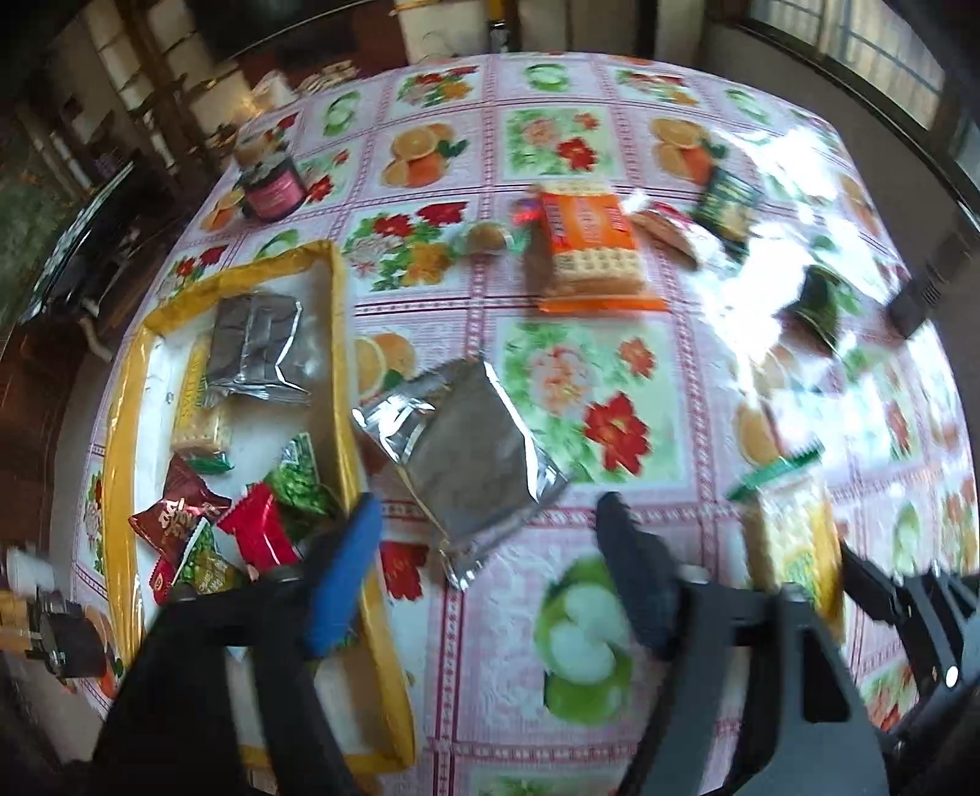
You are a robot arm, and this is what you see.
Q: To stack the pink jar on top of the orange cracker pack, which way across the picture must the pink jar be moved, left or right?
Options: left | right
A: right
Q: If the rule is 'grab the silver foil packet located at (466, 454) unless it is closer to the camera than the pink jar', should the silver foil packet located at (466, 454) be grabbed?
Options: yes | no
A: no
Q: Suppose the pink jar was accidentally set down in the orange cracker pack's spot. To return it, should it go right or left in this view?
Options: right | left
A: left
Q: After turning the picture upside down, would the orange cracker pack end up nearer the top edge than the silver foil packet located at (466, 454)?
Options: yes | no
A: no
